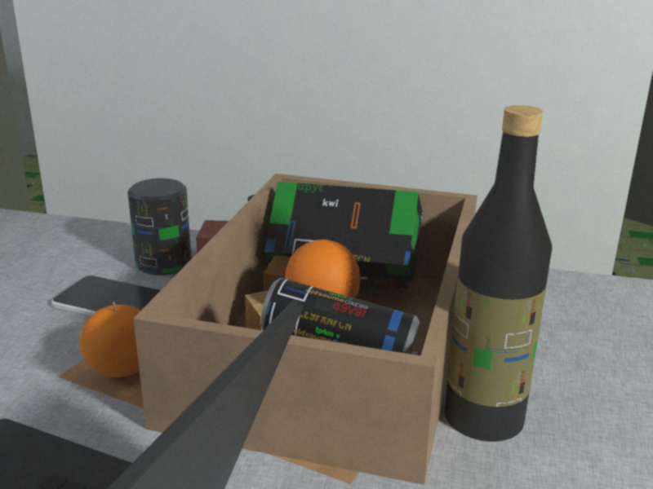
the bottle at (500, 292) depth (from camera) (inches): 24.6
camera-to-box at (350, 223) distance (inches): 34.4
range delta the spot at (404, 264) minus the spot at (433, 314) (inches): 7.3
